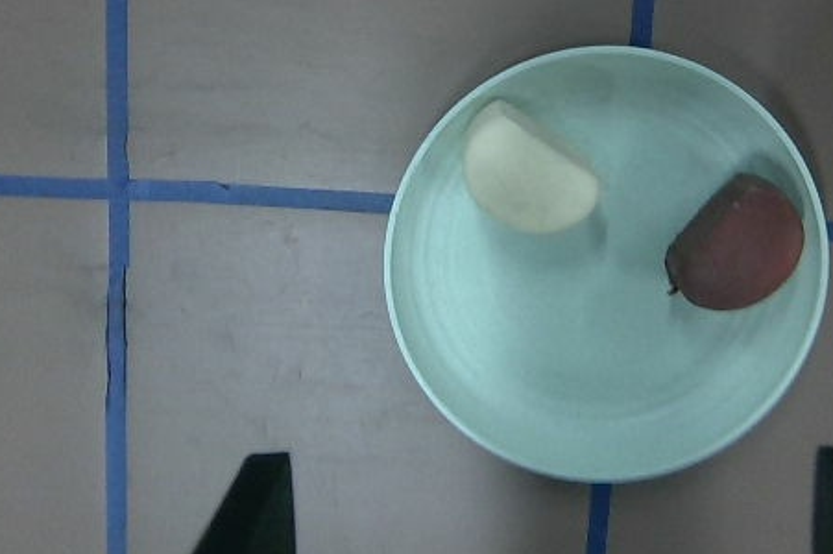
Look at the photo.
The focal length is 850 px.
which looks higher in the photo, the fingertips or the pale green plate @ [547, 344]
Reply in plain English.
The pale green plate @ [547, 344] is higher in the photo.
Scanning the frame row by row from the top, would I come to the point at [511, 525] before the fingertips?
No.
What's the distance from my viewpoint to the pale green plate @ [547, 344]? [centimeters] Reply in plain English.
About 41.4 centimeters.
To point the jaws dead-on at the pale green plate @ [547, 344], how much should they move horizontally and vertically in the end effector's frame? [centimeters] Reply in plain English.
You'd move 1.9 centimeters right and 5.7 centimeters down.
